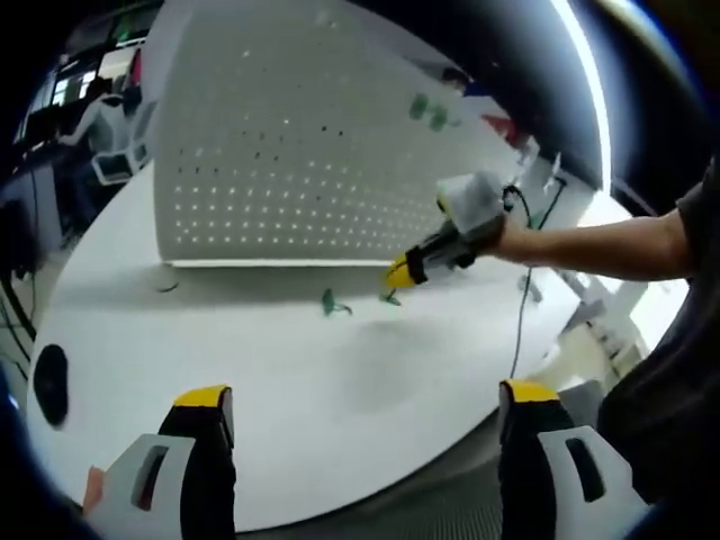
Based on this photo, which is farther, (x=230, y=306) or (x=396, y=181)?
(x=396, y=181)

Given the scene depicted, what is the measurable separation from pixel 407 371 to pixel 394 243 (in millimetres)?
265

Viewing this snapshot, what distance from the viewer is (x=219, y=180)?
25.1cm

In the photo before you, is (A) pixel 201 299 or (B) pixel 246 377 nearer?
(B) pixel 246 377

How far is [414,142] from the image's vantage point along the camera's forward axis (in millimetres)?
341

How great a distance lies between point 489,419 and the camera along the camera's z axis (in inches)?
11.43

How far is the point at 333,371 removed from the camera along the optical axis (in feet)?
0.896

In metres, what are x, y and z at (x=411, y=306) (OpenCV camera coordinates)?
(0.088, 0.058, 0.435)

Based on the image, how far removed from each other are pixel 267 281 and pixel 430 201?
33.9 centimetres

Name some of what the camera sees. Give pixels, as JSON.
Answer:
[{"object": "cable", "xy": [520, 322]}]

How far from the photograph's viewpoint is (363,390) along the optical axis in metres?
0.266

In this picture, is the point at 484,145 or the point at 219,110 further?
the point at 484,145

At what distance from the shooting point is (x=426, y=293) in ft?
1.611

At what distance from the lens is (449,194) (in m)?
0.236

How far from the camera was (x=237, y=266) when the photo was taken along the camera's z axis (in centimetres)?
34.8

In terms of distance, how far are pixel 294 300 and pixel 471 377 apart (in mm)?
310

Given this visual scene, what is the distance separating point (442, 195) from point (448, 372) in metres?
0.260

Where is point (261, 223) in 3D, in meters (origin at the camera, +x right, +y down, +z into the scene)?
(-0.150, -0.076, 0.324)
